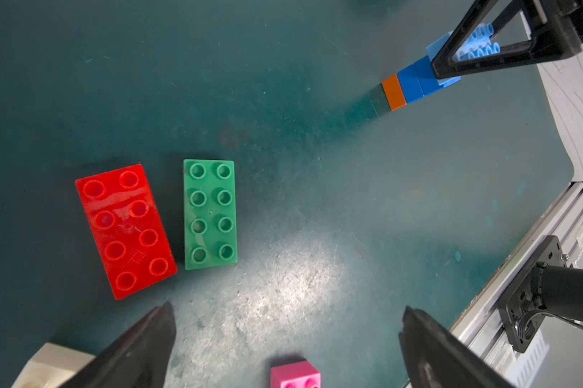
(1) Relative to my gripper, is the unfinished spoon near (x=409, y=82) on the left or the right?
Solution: right
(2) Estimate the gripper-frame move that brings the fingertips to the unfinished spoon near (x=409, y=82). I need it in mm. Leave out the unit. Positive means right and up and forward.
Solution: [116, 70, 190]
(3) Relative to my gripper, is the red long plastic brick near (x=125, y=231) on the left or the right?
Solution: left
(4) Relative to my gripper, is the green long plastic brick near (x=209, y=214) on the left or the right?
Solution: left
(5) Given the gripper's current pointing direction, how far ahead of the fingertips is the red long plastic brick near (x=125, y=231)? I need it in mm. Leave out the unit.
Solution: 45
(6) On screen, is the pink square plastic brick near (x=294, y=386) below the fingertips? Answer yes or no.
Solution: yes
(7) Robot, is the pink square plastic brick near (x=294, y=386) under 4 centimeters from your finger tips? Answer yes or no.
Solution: no
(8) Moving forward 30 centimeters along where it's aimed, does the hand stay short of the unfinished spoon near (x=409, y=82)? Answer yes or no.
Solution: no
